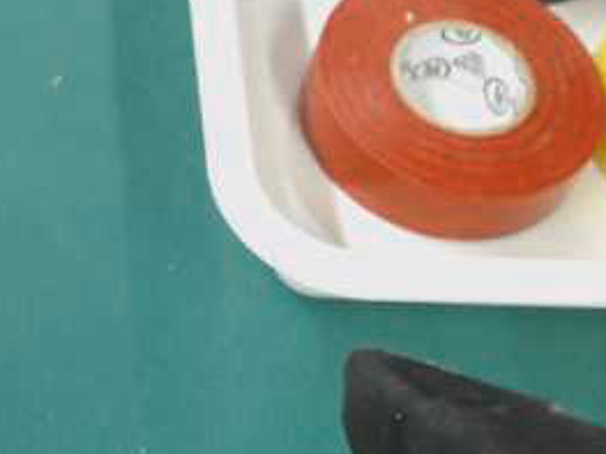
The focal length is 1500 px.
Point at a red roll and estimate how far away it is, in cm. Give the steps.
Location: (459, 102)
Endpoints: (325, 31), (575, 174)
Size in pixels = √((575 - 325)² + (174 - 31)²) = 288 px
True size ≈ 7.0 cm
Depth = focal length · true size / size in pixels = 1500 · 7.0 / 288 = 36.5 cm
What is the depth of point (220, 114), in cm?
33.0
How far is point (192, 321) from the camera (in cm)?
34.7
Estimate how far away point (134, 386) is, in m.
0.336
